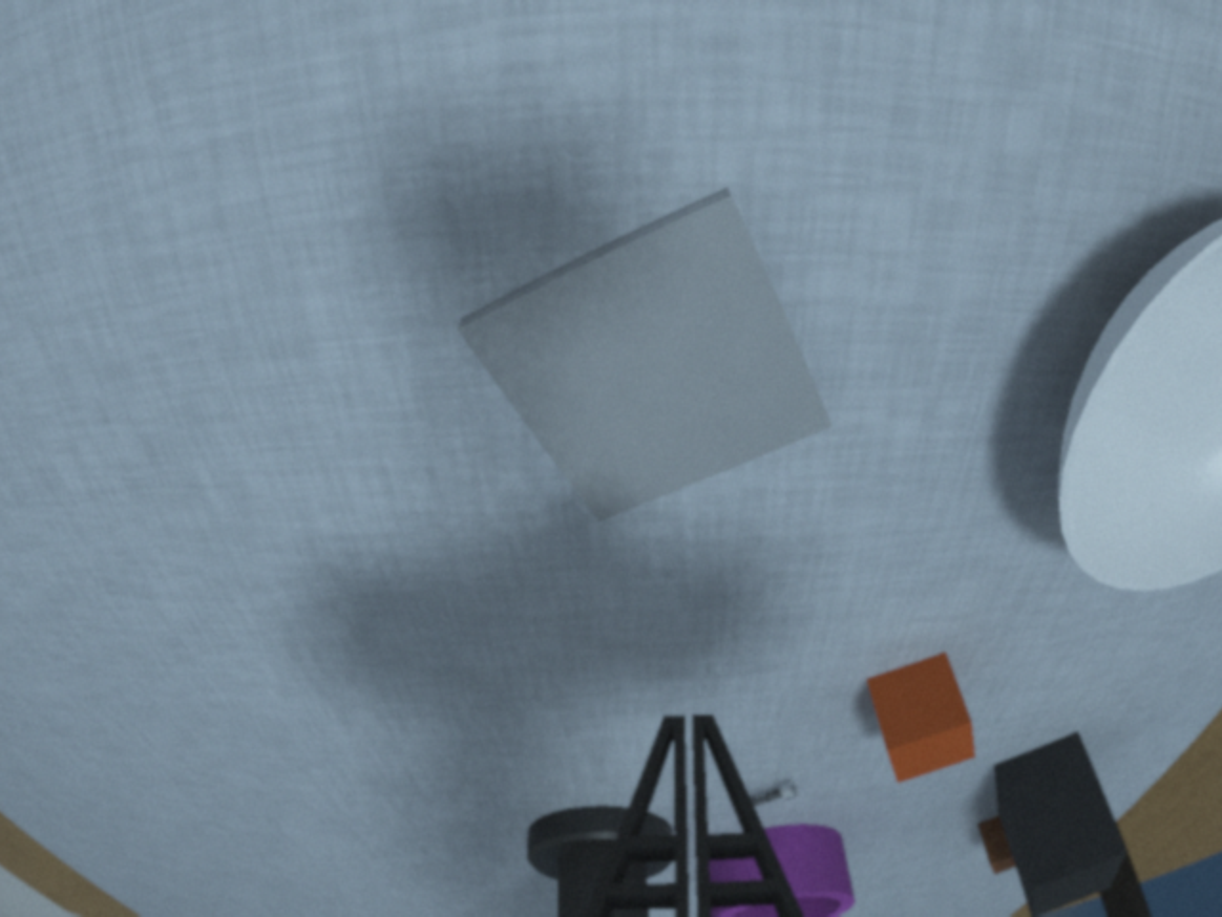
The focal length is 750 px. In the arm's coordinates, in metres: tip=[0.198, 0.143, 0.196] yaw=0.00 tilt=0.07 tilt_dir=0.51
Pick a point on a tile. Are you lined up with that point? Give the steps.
Tile: at (652, 360)
Spot straight below the gripper: (649, 352)
Gap right in the picture ≈ 0.001 m
Gap up in the picture ≈ -0.003 m
Picture right, in the arm's axes = (cos(yaw), sin(yaw)) = (cos(0.00), sin(0.00)) = (1.000, 0.000)
Picture up, in the arm's axes = (-sin(yaw), cos(yaw)) = (0.000, 1.000)
Move = gap right · picture right + gap up · picture up = 0.001 · (1.000, 0.000) + (-0.003) · (0.000, 1.000) = (0.001, -0.003) m
Target = tip + move = (0.198, 0.143) + (0.001, -0.003) = (0.199, 0.140) m
Distance to move = √(0.001² + (-0.003)²) = 0.003 m
Lined up (within 0.02 m)? 0.003 < 0.02, so yes
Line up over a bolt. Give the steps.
Bolt: at (783, 789)
Spot straight below the gripper: (649, 352)
Gap right in the picture ≈ 0.058 m
Gap up in the picture ≈ -0.277 m
Picture right, in the arm's axes = (cos(yaw), sin(yaw)) = (cos(0.00), sin(0.00)) = (1.000, 0.000)
Picture up, in the arm's axes = (-sin(yaw), cos(yaw)) = (0.000, 1.000)
Move = gap right · picture right + gap up · picture up = 0.058 · (1.000, 0.000) + (-0.277) · (0.000, 1.000) = (0.058, -0.277) m
Target = tip + move = (0.198, 0.143) + (0.058, -0.277) = (0.256, -0.134) m
Distance to move = √(0.058² + (-0.277)²) = 0.283 m
Lined up before moving (within 0.02 m)? 0.283 ≥ 0.02, so no
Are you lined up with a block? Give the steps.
Block: at (1058, 824)
Spot straight below the gripper: (649, 352)
Gap right in the picture ≈ 0.222 m
Gap up in the picture ≈ -0.298 m
Picture right, in the arm's axes = (cos(yaw), sin(yaw)) = (cos(0.00), sin(0.00)) = (1.000, 0.000)
Picture up, in the arm's axes = (-sin(yaw), cos(yaw)) = (0.000, 1.000)
Move = gap right · picture right + gap up · picture up = 0.222 · (1.000, 0.000) + (-0.298) · (0.000, 1.000) = (0.222, -0.298) m
Target = tip + move = (0.198, 0.143) + (0.222, -0.298) = (0.420, -0.155) m
Distance to move = √(0.222² + (-0.298)²) = 0.372 m
Lined up (within 0.02 m)? 0.372 ≥ 0.02, so no
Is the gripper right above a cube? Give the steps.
Cube: at (923, 717)
Spot straight below the gripper: (649, 352)
Gap right in the picture ≈ 0.109 m
Gap up in the picture ≈ -0.177 m
Picture right, in the arm's axes = (cos(yaw), sin(yaw)) = (cos(0.00), sin(0.00)) = (1.000, 0.000)
Picture up, in the arm's axes = (-sin(yaw), cos(yaw)) = (0.000, 1.000)
Move = gap right · picture right + gap up · picture up = 0.109 · (1.000, 0.000) + (-0.177) · (0.000, 1.000) = (0.109, -0.177) m
Target = tip + move = (0.198, 0.143) + (0.109, -0.177) = (0.307, -0.034) m
Distance to move = √(0.109² + (-0.177)²) = 0.208 m
Lined up (within 0.02 m)? 0.208 ≥ 0.02, so no
